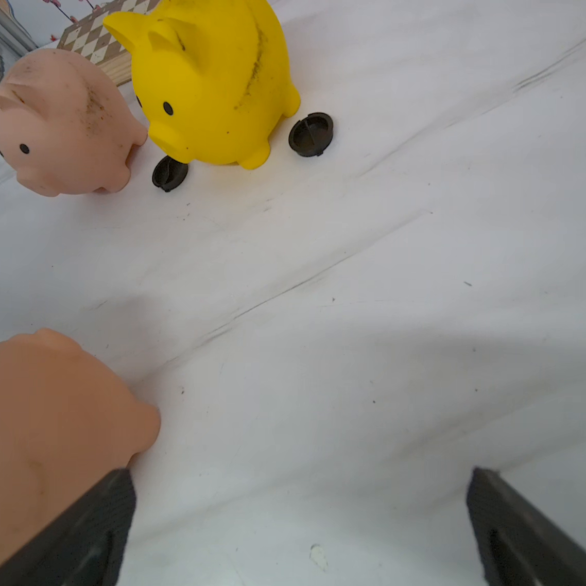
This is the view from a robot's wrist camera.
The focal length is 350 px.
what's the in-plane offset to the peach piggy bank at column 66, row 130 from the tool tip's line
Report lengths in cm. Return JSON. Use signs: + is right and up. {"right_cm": -18.4, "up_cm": 7.6}
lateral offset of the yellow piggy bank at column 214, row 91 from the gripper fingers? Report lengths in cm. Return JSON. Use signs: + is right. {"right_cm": -5.2}
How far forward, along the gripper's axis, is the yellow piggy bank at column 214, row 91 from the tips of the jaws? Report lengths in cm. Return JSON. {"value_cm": 17.4}
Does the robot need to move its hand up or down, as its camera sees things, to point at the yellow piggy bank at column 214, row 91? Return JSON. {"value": "up"}
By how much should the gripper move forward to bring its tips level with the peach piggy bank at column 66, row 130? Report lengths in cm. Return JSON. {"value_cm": 23.3}
